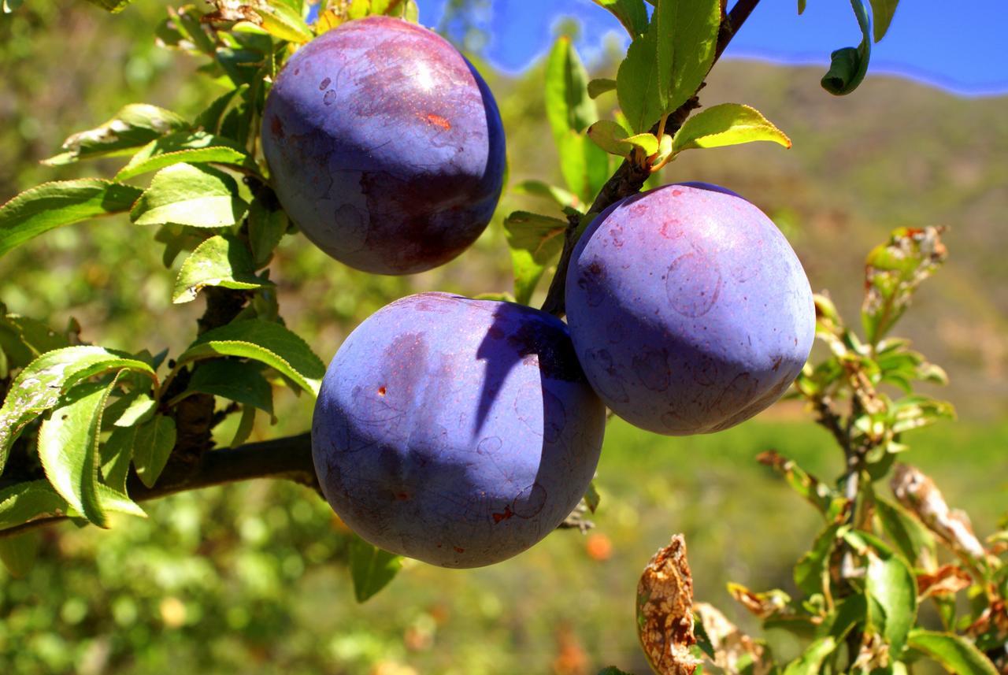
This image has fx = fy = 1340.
Question: Depth reading at the brown dried leaf at (935,511)?
Options: 318 mm | 94 mm | 173 mm | 586 mm
Answer: 318 mm

Question: Does the plum at (457,428) fit in 29 mm of space side to side?
Options: Yes | No
Answer: No

Question: depth of the plum at (457,428)
Options: 415 mm | 126 mm | 228 mm
Answer: 228 mm

Question: Tell me the distance from the viewpoint to the green leaf at (261,350).
Options: 507 mm | 1046 mm | 246 mm | 119 mm
Answer: 246 mm

